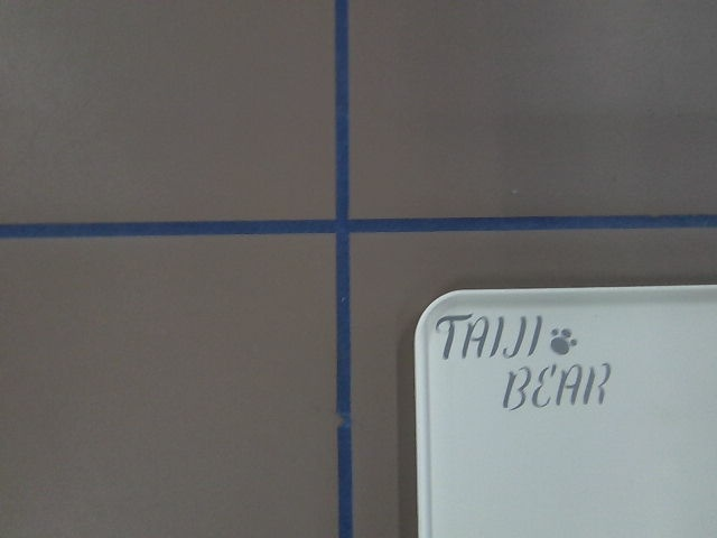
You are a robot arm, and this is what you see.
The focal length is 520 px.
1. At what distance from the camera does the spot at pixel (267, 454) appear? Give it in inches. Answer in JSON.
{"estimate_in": 14.3}
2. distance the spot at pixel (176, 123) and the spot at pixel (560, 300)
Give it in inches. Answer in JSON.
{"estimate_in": 12.0}
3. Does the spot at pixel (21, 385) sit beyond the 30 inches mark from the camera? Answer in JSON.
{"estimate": false}
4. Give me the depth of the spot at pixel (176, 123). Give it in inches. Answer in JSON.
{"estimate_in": 14.7}
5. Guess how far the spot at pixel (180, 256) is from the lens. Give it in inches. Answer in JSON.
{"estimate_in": 14.5}
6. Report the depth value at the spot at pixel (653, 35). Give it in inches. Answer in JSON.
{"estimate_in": 15.8}
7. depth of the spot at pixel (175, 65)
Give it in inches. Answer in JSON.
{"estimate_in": 14.8}
